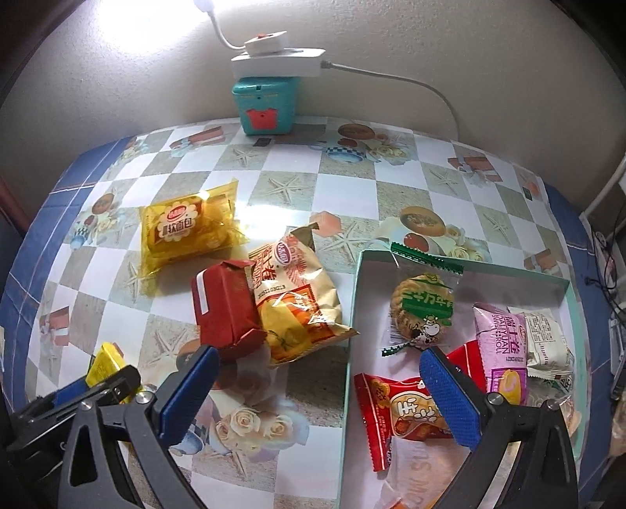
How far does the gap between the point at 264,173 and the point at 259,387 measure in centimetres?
22.4

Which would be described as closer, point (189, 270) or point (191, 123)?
point (189, 270)

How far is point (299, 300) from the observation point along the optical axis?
0.496 feet

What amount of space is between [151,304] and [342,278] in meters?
0.175

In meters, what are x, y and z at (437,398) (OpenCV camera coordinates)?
(0.052, 0.053, 0.085)

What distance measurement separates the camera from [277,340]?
147 mm

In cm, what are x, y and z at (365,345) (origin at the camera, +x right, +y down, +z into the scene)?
(3.6, 5.2, 17.1)

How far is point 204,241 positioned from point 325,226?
0.361ft

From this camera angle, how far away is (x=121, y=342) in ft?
0.531

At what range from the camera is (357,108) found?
305 mm

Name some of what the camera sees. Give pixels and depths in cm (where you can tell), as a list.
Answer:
- clear yellow bread pack (187,231)
- wall (392,40)
- pink roll packet (499,345): 14.0 cm
- red snack bag (399,410): 12.3 cm
- white packet (546,340)
- orange-and-white chip bag (290,297): 15.3 cm

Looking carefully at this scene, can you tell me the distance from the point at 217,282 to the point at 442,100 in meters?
0.395

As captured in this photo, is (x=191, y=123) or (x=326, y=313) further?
(x=191, y=123)

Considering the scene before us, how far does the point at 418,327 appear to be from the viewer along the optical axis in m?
0.155

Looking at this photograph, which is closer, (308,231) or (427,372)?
(427,372)

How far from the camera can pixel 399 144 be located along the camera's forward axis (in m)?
0.294

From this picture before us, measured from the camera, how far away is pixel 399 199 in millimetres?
245

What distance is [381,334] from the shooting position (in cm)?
17.6
